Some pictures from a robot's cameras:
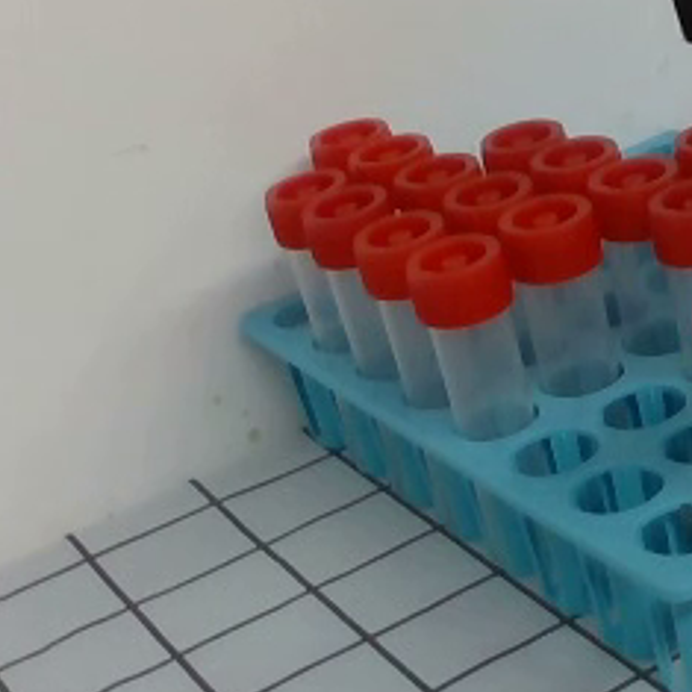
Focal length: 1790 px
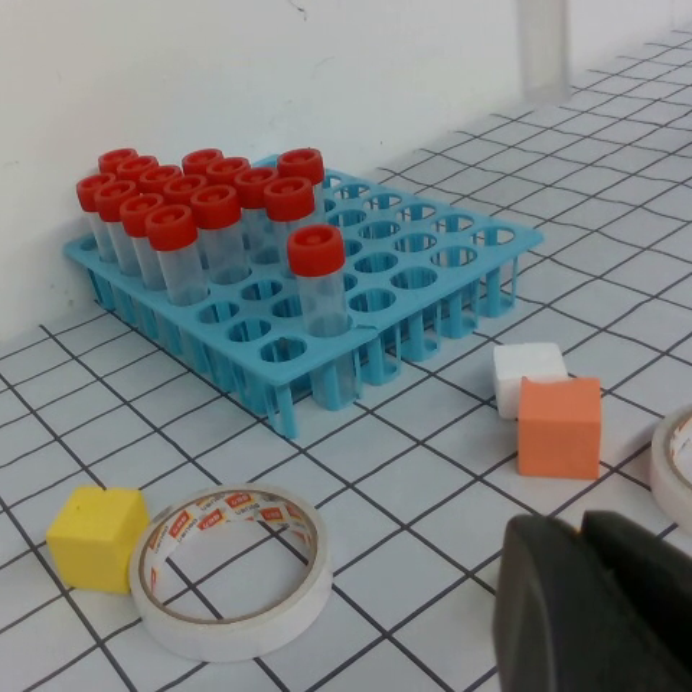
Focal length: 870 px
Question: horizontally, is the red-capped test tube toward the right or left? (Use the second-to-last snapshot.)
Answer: right

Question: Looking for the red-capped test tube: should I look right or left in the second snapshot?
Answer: left

